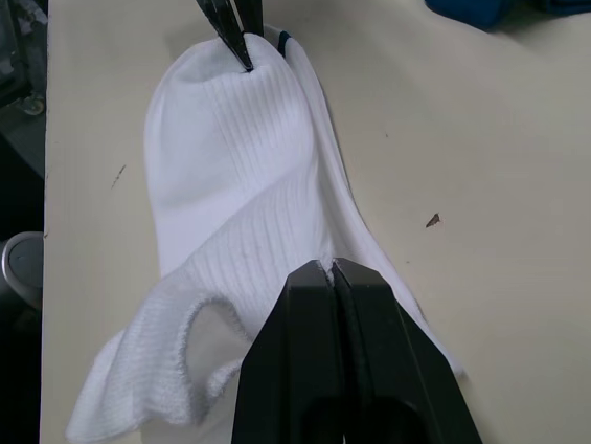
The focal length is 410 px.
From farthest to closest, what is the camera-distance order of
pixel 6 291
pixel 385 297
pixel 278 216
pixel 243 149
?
pixel 6 291
pixel 243 149
pixel 278 216
pixel 385 297

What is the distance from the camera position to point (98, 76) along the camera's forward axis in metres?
0.25

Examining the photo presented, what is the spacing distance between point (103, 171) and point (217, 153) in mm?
81

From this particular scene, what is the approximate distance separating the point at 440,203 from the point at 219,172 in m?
0.09

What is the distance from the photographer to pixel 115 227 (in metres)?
0.19

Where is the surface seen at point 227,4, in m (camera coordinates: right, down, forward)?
(-0.030, -0.095, 0.180)

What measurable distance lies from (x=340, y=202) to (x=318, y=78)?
8.3 cm

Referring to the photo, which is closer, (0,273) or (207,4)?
(207,4)

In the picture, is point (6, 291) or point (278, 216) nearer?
point (278, 216)

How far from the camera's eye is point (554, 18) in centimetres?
18.5

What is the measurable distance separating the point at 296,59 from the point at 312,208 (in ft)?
0.33

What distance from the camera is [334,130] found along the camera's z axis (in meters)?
0.18

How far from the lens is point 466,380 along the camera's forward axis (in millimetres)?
120

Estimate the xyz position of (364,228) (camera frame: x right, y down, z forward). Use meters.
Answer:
(0.024, 0.003, 0.146)

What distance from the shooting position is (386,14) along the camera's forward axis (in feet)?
0.71

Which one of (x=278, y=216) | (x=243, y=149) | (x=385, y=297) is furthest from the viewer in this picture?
(x=243, y=149)

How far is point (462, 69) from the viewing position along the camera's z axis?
0.18 meters

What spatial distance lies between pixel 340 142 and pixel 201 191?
63 millimetres

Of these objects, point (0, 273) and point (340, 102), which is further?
point (0, 273)

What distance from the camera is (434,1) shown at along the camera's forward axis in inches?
7.96

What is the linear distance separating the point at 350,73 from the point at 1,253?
0.31m

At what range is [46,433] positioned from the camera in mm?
143

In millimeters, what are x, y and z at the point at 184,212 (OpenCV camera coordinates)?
(-45, -4, 164)
